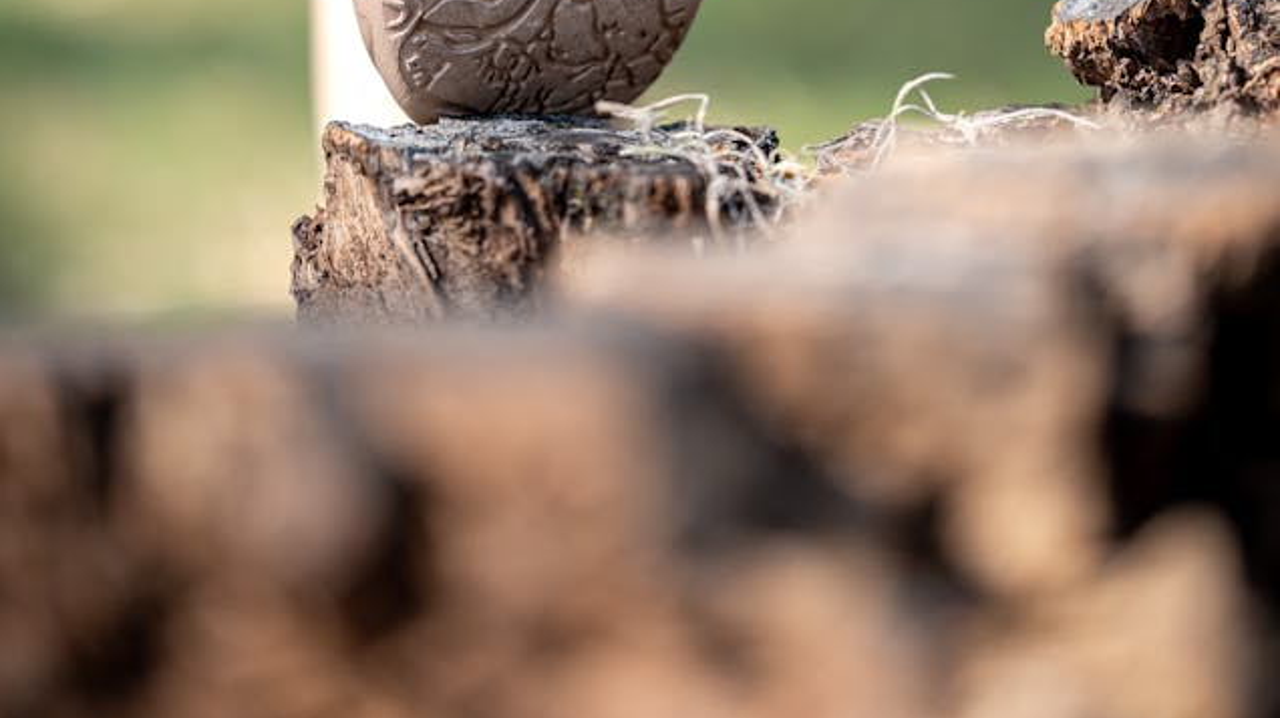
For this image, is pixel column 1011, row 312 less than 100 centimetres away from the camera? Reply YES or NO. YES.
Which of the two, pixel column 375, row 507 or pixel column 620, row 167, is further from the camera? Pixel column 620, row 167.
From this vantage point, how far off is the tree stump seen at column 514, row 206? About 107.6 centimetres.
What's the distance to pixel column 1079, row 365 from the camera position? About 81.1 centimetres.
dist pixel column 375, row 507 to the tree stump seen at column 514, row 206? About 28.4 centimetres.
